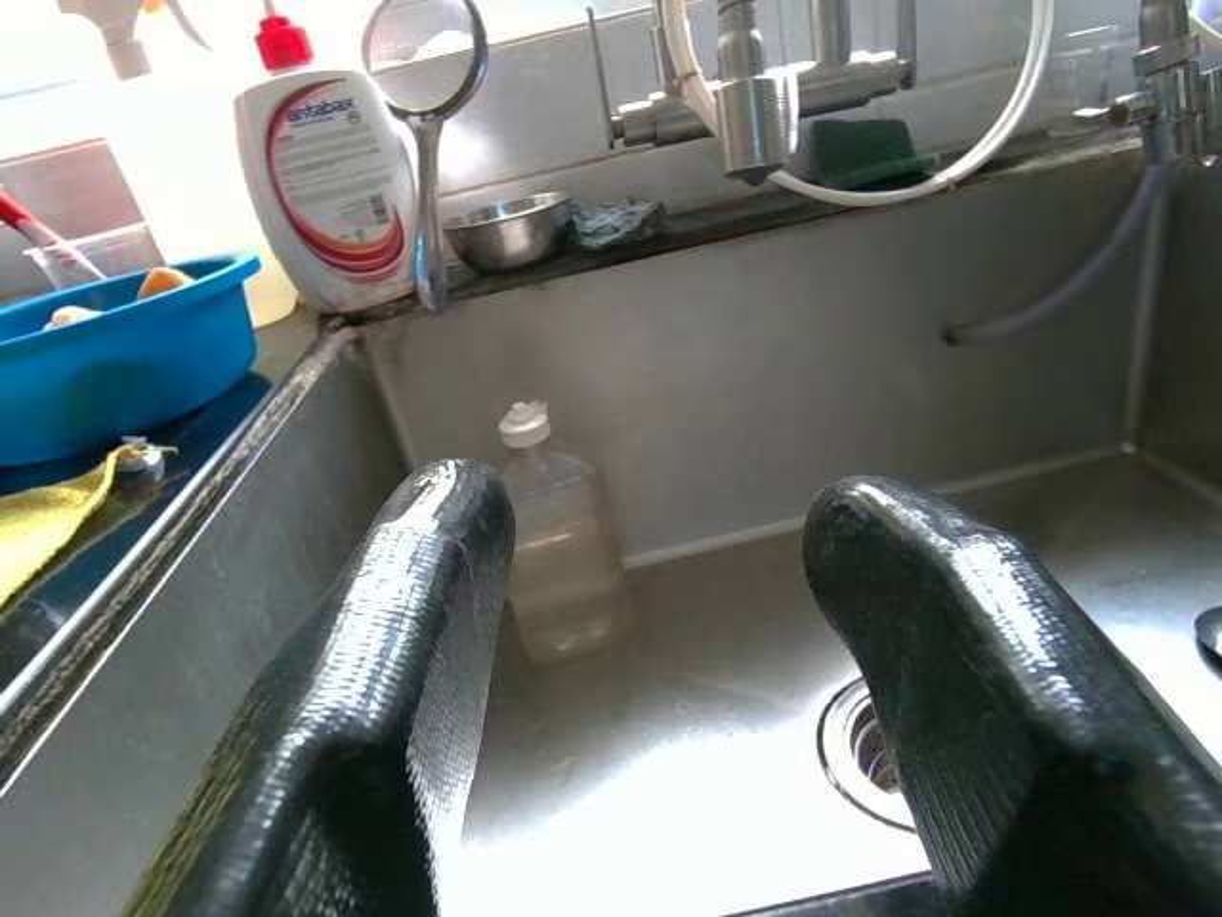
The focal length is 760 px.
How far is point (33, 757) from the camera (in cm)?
16.8
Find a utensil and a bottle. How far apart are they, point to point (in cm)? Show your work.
Utensil: pixel (516, 234), depth ≈ 47.2 cm
Bottle: pixel (569, 602), depth ≈ 50.5 cm
Offset in the image plane ≈ 23.7 cm
Depth offset = 50.5 - 47.2 = 3.3 cm
Distance = √(offset in the image plane² + depth offset²) = √(23.7² + 3.3²) = 23.9 cm
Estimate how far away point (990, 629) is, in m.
0.063
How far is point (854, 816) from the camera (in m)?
0.379
